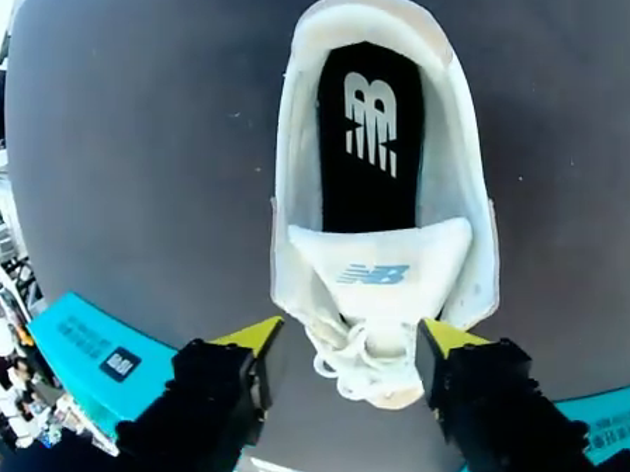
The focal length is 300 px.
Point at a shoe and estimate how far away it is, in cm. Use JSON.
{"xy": [393, 141], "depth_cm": 16.0}
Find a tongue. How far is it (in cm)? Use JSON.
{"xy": [393, 281], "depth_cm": 12.1}
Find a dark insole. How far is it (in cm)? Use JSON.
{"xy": [369, 92], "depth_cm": 15.3}
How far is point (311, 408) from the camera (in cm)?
31.2
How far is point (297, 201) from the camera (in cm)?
13.9
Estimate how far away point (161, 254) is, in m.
0.274
